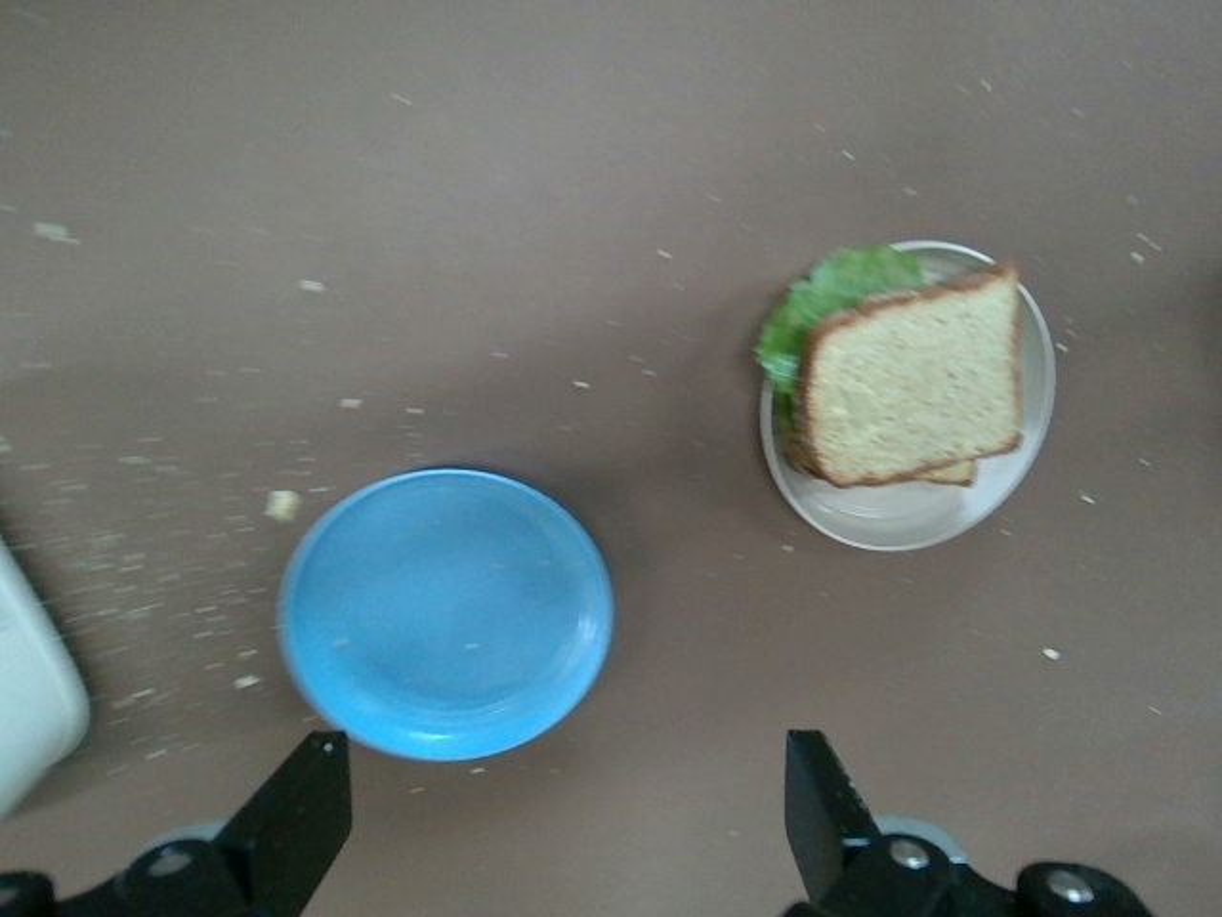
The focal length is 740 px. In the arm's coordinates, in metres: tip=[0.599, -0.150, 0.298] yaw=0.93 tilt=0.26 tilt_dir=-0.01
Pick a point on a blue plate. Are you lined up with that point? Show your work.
Blue plate: at (447, 597)
Where the gripper would land: (520, 423)
Gap right in the image ≈ -0.053 m
Gap up in the image ≈ -0.108 m
Image right, in the arm's axes = (cos(yaw), sin(yaw)) = (cos(0.93), sin(0.93)) = (0.598, 0.802)
Image up, in the arm's axes = (-sin(yaw), cos(yaw)) = (-0.802, 0.598)
Move = gap right * image right + gap up * image up = -0.053 * (0.598, 0.802) + (-0.108) * (-0.802, 0.598) = (0.055, -0.107) m
Goal = tip + move = (0.599, -0.150) + (0.055, -0.107) = (0.654, -0.257) m
Distance to move = sqrt(0.055^2 + (-0.107)^2) = 0.120 m
Lined up (within 0.02 m)? 0.120 >= 0.02, so no
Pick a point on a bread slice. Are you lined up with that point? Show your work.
Bread slice: at (909, 390)
Where the gripper would land: (520, 423)
Gap right in the image ≈ 0.226 m
Gap up in the image ≈ 0.019 m
Image right, in the arm's axes = (cos(yaw), sin(yaw)) = (cos(0.93), sin(0.93)) = (0.598, 0.802)
Image up, in the arm's axes = (-sin(yaw), cos(yaw)) = (-0.802, 0.598)
Move = gap right * image right + gap up * image up = 0.226 * (0.598, 0.802) + 0.019 * (-0.802, 0.598) = (0.120, 0.193) m
Goal = tip + move = (0.599, -0.150) + (0.120, 0.193) = (0.719, 0.043) m
Distance to move = sqrt(0.120^2 + 0.193^2) = 0.227 m
Lined up (within 0.02 m)? 0.227 >= 0.02, so no
